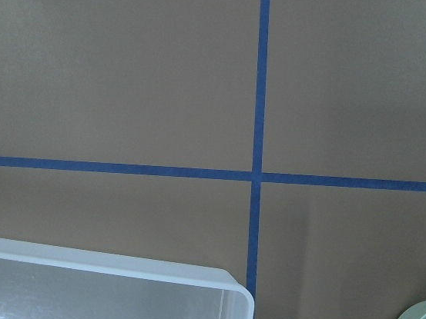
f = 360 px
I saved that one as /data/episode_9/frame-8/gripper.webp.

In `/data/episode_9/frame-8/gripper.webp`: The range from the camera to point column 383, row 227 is 36.7 centimeters.
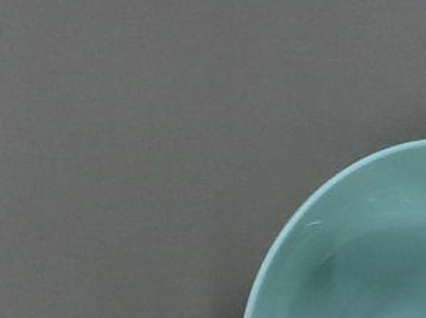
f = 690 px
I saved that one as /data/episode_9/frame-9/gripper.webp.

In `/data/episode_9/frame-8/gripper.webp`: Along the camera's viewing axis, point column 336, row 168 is 37.3 centimeters out.
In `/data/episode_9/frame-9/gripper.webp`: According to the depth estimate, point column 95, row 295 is 20.0 centimeters from the camera.
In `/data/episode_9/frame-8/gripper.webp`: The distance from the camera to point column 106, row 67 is 38.1 centimeters.
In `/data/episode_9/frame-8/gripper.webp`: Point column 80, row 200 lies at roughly 36.6 centimeters from the camera.
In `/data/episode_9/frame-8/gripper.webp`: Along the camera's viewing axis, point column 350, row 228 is 36.7 centimeters out.
